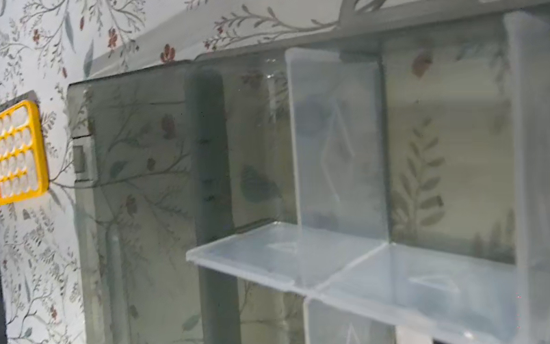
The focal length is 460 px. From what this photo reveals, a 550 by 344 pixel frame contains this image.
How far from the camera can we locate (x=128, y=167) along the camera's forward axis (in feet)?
1.081

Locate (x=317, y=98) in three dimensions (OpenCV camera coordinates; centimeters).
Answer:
(1.4, -2.4, 15.2)

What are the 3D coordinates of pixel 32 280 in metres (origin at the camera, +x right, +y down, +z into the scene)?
(-0.253, 0.103, 0.498)

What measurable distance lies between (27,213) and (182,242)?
0.276 metres

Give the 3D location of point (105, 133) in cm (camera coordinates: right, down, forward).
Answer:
(-12.8, -2.9, 34.6)

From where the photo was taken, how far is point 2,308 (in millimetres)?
655

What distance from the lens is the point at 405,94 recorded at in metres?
0.177

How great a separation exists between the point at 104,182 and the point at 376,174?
0.803 feet

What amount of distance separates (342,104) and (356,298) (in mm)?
61

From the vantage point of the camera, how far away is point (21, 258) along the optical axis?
0.516 m

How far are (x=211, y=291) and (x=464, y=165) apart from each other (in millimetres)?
115

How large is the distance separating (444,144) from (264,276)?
0.260ft

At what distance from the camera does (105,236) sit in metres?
0.356

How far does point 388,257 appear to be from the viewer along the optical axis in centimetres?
17.5

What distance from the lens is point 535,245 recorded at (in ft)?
0.353

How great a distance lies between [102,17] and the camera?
0.329 metres

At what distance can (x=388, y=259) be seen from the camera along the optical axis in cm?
17.3
